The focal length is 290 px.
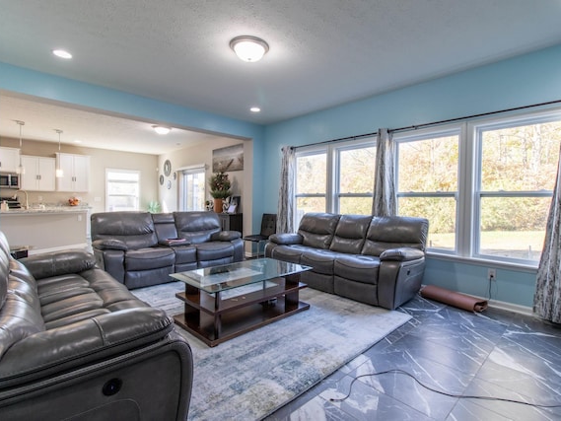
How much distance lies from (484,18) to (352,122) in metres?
2.25

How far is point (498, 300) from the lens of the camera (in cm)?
310

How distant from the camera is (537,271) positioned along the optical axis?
9.15 ft

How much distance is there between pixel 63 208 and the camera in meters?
6.86

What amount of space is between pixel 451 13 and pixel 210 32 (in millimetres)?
2040

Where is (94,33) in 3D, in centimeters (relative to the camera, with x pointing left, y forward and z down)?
(170, 276, -163)

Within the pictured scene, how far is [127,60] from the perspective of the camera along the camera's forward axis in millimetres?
3283

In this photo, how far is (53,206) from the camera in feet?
25.6

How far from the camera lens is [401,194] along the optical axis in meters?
4.00

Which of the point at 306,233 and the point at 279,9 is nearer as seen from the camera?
the point at 279,9

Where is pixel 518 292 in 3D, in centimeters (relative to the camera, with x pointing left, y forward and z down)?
(-250, 297, 86)

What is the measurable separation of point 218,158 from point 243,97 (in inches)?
111

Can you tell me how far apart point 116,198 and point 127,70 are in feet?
21.3

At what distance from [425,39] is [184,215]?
4.20 metres

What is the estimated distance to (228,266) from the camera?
3231mm

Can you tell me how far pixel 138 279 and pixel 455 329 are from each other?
362cm

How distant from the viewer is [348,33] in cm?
263

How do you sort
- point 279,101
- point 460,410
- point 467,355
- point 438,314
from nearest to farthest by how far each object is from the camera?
point 460,410
point 467,355
point 438,314
point 279,101

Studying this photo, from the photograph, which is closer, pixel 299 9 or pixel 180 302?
pixel 299 9

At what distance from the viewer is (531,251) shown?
9.71 feet

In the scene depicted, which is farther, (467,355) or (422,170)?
(422,170)

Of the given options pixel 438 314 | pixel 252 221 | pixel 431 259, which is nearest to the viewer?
pixel 438 314

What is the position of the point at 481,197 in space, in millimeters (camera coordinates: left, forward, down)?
(-2343, 3304, -149)
